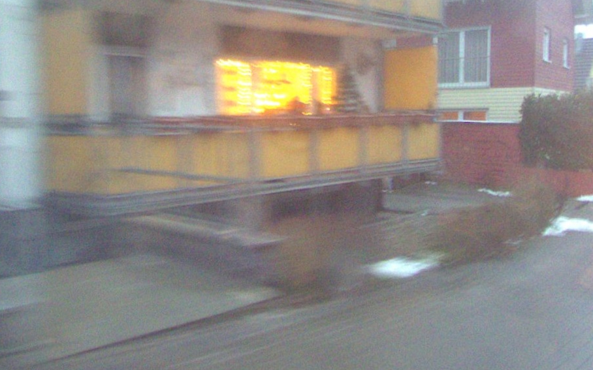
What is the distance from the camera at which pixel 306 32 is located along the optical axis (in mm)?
13392

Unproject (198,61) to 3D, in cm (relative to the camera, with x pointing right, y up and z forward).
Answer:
(-169, 206, 1112)

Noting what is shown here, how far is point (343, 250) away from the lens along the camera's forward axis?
652 cm

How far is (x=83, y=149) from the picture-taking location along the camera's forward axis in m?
8.10

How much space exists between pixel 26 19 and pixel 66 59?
95 centimetres

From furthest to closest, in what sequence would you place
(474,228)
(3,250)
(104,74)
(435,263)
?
(104,74)
(474,228)
(3,250)
(435,263)

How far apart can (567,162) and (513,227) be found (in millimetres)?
11030

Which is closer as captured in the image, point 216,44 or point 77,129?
point 77,129

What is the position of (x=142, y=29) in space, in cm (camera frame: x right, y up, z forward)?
(-246, 240, 1009)

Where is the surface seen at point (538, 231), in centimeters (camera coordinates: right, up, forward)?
(377, -71, 1139)

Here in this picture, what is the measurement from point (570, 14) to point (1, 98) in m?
25.3

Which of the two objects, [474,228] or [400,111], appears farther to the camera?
[400,111]

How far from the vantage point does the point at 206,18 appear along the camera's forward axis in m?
11.2

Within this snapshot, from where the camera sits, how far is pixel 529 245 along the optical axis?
9866 millimetres

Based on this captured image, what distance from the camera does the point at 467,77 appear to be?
24.1m

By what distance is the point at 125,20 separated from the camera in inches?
387

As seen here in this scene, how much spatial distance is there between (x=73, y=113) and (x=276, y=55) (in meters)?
5.53

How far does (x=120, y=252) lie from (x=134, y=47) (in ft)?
15.0

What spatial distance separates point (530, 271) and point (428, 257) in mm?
1088

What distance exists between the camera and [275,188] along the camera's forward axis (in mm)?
10710

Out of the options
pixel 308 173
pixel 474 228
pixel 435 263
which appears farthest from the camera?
pixel 308 173

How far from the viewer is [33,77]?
8591 millimetres

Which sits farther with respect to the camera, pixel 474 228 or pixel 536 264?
pixel 474 228
